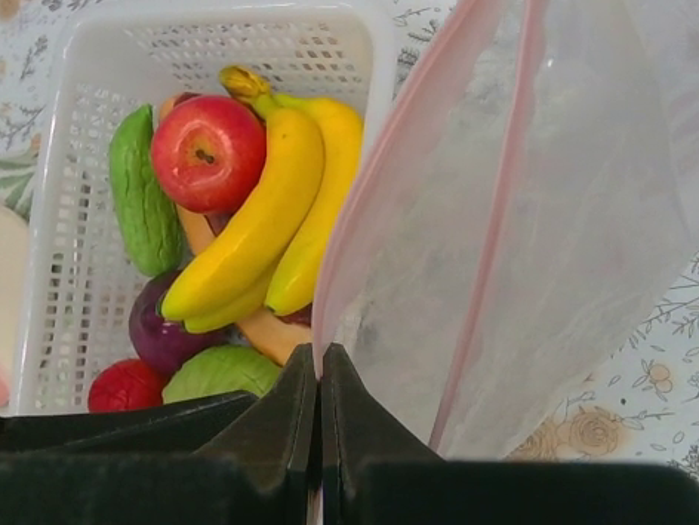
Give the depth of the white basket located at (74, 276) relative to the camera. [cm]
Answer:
43.6
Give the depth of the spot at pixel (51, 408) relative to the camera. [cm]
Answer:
43.2
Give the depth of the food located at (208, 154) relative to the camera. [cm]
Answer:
36.1
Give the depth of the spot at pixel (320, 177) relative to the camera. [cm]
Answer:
36.7
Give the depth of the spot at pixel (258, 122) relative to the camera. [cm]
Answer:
38.3
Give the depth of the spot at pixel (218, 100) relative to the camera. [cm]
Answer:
36.9
